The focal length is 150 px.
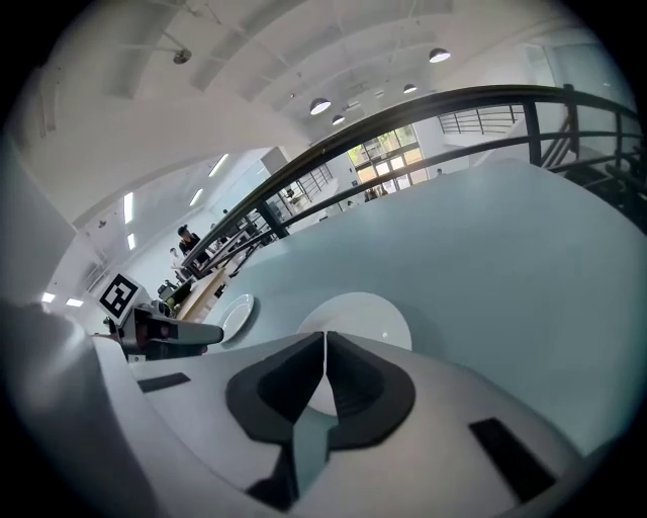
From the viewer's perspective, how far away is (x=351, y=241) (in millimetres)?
367

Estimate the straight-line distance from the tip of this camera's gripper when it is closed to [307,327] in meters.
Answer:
0.124

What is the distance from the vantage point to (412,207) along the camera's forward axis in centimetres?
34.2

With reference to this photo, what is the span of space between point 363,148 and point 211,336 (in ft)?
25.289

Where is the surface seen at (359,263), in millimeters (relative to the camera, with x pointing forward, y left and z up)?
(289, -65, -12)

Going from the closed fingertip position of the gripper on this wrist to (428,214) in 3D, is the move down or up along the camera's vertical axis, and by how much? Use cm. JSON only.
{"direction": "up", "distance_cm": 14.5}

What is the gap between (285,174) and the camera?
60.6cm

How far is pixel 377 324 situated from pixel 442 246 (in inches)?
6.54

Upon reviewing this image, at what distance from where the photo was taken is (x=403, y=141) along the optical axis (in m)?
5.198

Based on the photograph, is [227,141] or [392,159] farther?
[392,159]

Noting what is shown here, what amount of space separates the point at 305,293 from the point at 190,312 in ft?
3.125

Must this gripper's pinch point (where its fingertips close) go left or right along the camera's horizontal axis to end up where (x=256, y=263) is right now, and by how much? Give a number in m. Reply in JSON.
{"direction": "left", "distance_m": 0.289}

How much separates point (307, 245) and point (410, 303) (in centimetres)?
35.9

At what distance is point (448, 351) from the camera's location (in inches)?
4.42

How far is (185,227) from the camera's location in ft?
7.248

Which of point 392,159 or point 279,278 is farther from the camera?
point 392,159

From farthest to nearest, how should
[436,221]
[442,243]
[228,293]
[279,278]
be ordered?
[228,293], [279,278], [436,221], [442,243]

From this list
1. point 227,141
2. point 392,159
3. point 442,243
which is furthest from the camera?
point 392,159

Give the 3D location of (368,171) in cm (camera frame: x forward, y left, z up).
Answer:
(643.4, -198.9, 399.6)

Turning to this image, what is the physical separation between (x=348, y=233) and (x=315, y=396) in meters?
0.356

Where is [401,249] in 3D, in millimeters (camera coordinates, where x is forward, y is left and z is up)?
(258, -137, 14)

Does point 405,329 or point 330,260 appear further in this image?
point 330,260

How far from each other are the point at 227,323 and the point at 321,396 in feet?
1.140

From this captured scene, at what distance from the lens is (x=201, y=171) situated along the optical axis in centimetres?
373.2

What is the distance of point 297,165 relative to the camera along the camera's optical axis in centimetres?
57.3

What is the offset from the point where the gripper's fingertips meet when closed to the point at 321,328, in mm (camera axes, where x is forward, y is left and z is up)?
(102, -1, -50)

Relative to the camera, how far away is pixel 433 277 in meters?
0.185
